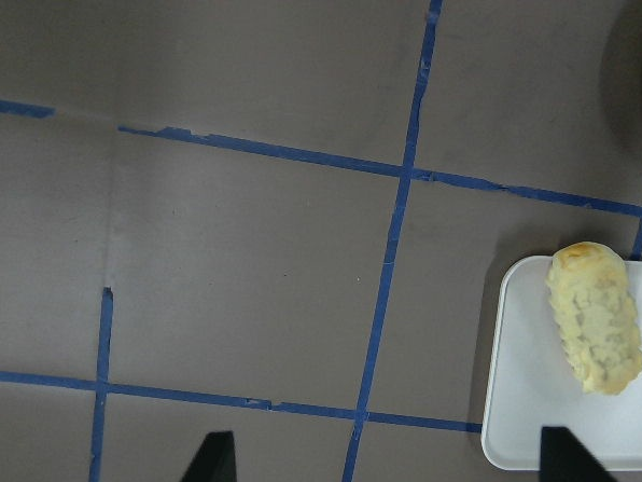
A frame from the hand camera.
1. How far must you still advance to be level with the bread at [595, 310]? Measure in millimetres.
276 millimetres
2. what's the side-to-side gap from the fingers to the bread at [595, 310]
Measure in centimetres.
right by 20.3 centimetres
